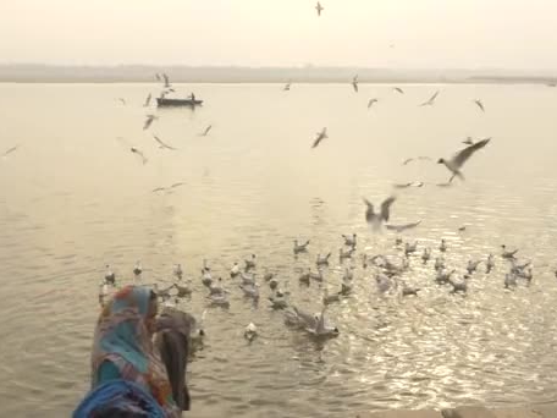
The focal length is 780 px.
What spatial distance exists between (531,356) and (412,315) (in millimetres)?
2331

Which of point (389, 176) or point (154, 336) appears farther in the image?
point (389, 176)

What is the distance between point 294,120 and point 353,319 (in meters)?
55.8

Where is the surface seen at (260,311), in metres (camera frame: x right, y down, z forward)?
(-0.29, 1.69, 12.90)

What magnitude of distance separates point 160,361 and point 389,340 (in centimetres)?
749

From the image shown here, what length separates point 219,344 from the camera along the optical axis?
11.3 meters

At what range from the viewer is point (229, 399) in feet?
30.7

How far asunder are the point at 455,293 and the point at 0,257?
372 inches

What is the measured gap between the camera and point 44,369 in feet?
33.9

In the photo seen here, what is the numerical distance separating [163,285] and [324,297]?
3136 mm

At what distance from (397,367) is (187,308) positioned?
4252 millimetres

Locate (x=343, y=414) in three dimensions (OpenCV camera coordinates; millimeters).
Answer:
(741, 2334, 8842)

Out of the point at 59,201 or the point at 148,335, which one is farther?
the point at 59,201

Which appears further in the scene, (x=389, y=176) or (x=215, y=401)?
(x=389, y=176)

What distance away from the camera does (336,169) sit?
33062 mm

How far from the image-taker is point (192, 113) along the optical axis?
76940 millimetres

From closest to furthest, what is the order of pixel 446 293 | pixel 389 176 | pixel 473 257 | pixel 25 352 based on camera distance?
pixel 25 352 → pixel 446 293 → pixel 473 257 → pixel 389 176

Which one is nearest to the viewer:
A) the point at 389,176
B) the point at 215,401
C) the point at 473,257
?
the point at 215,401

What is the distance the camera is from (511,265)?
15172mm

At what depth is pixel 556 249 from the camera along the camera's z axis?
1723cm

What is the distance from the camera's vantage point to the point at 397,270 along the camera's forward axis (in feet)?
49.2

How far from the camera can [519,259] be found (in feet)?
53.3

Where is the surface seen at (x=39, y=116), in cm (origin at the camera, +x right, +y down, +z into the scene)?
(-2016, -779, 6623)
